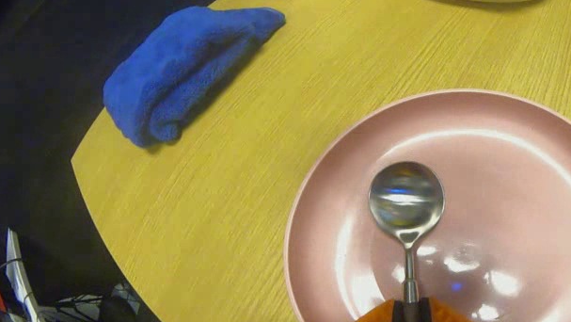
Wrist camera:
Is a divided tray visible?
no
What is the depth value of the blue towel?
25.7 centimeters
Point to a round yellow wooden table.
(256, 135)
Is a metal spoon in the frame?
yes
